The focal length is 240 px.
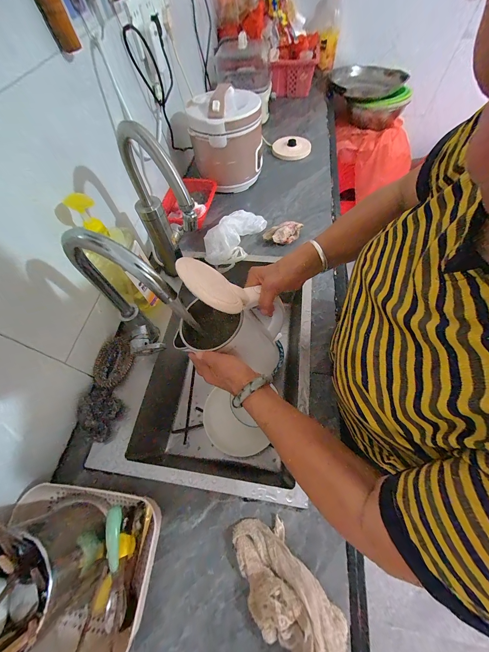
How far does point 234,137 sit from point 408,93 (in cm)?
96.7

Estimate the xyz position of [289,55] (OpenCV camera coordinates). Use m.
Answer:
(0.195, -1.182, 1.030)

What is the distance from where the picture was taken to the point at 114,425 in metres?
0.487

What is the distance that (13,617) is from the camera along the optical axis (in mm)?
251

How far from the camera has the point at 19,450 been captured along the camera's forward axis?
0.381 meters

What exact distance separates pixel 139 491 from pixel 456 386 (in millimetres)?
508

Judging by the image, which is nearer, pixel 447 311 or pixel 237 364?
pixel 447 311

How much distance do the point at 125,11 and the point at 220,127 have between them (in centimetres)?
26.4

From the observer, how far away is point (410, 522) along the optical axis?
0.605 feet

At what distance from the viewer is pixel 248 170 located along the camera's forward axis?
2.589ft

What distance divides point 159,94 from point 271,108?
59.1 centimetres

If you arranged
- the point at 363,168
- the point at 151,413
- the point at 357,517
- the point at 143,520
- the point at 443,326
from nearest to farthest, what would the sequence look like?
1. the point at 443,326
2. the point at 357,517
3. the point at 143,520
4. the point at 151,413
5. the point at 363,168

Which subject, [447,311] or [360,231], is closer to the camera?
[447,311]

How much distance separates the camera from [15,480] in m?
0.377

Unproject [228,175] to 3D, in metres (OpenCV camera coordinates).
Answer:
(-0.054, -0.504, 0.792)

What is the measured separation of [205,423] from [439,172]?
25.04 inches

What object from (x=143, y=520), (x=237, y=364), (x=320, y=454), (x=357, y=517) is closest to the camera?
(x=357, y=517)

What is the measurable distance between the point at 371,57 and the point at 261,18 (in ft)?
1.868

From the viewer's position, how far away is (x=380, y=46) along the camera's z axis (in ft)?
3.567

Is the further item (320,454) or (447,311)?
(320,454)

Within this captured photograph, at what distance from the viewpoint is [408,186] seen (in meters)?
0.342

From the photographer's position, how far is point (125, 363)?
553mm

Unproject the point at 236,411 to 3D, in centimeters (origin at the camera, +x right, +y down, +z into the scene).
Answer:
(-2.1, 21.6, 59.6)
